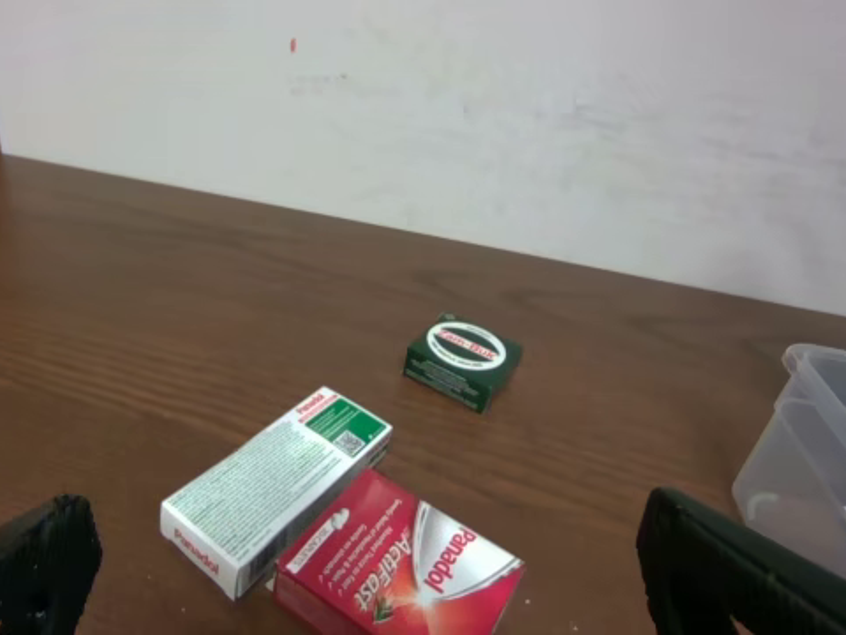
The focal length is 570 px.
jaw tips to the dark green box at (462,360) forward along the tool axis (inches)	10.3
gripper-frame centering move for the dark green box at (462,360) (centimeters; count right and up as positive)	(7.2, -12.1)
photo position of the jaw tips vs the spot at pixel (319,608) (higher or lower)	higher
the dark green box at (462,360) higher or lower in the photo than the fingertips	higher
